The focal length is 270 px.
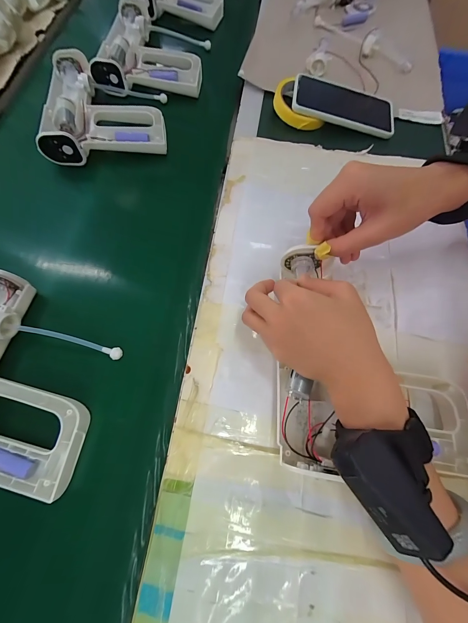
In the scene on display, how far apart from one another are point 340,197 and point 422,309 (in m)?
0.190

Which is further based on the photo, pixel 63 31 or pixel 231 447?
pixel 63 31

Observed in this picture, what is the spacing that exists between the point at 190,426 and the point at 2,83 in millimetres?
685

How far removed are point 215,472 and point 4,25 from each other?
0.825 meters

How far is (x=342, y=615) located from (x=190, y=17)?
97.4cm

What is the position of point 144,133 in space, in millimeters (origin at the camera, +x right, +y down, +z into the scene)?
(-139, -278, 424)

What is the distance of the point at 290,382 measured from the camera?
0.252m

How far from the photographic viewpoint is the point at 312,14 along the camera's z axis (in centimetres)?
56.6

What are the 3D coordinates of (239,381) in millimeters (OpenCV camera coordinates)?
(6, 76, 295)

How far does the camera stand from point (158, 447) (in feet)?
0.936

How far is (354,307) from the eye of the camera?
0.710ft

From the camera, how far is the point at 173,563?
0.235 meters

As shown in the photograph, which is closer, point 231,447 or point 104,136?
point 231,447

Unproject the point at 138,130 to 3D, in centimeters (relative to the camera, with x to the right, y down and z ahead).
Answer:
(-15.0, -28.5, 42.6)

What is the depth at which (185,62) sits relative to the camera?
504 mm

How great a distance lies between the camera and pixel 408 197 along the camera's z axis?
22.4 centimetres

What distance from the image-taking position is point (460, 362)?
1.015 feet

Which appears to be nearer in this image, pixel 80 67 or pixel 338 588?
pixel 338 588

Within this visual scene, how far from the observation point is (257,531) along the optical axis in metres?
0.245

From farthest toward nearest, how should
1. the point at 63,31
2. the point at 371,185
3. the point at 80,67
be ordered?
the point at 63,31
the point at 80,67
the point at 371,185

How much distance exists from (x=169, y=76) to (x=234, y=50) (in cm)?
24.2

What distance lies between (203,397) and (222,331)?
7.4 centimetres

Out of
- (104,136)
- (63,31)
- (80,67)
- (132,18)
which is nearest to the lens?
(104,136)
